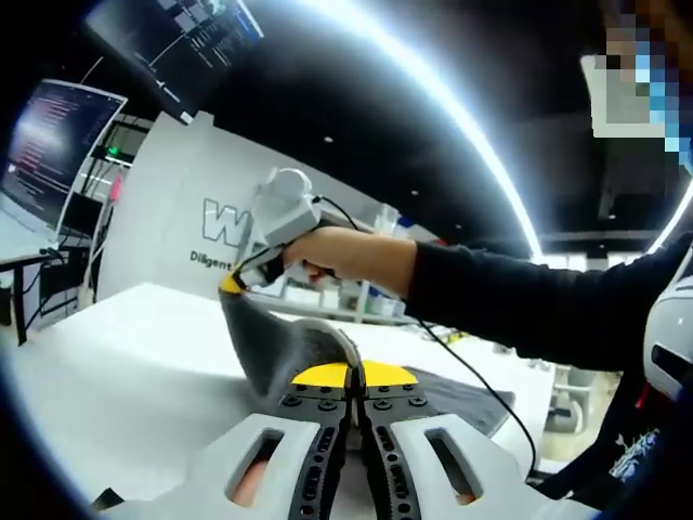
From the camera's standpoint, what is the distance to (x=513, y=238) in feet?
13.691

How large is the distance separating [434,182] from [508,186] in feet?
3.689

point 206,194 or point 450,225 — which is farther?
point 450,225

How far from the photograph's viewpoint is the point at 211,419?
0.173 metres

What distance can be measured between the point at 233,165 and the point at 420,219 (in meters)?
3.543

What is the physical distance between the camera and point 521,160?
2.039 metres

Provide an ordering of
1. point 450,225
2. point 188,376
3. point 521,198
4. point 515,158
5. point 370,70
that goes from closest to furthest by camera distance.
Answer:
point 188,376
point 370,70
point 515,158
point 521,198
point 450,225

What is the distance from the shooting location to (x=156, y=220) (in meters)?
1.867

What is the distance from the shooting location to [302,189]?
0.806 ft

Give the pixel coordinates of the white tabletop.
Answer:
(119, 368)

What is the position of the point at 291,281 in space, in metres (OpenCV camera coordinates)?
(-0.790, 0.292, 3.057)

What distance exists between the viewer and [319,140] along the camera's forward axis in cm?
266.8

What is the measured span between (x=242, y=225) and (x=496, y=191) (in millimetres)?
3661

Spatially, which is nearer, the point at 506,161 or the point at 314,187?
the point at 506,161

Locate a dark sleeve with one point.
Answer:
[520,303]

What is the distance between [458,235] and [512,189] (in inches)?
95.23

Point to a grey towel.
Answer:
(293, 352)

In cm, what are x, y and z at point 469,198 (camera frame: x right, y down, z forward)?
(195.4, -99.3, 328.7)

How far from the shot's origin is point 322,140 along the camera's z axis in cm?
266.3

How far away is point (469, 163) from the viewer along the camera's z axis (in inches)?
97.81
